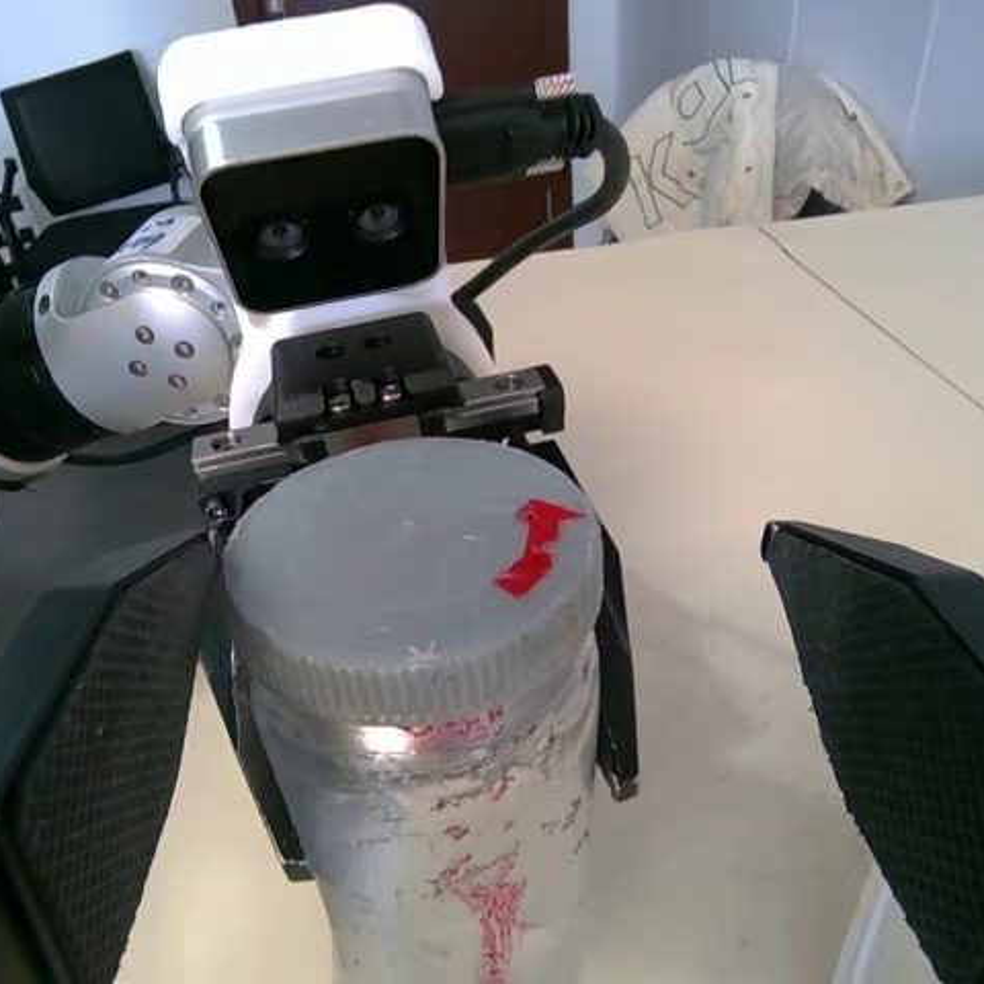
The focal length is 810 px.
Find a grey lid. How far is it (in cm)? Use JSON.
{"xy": [376, 620], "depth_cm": 8.8}
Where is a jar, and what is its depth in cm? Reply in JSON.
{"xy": [417, 579], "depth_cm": 9.3}
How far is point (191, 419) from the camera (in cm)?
29.4
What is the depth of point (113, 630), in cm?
7.0
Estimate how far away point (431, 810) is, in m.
0.094
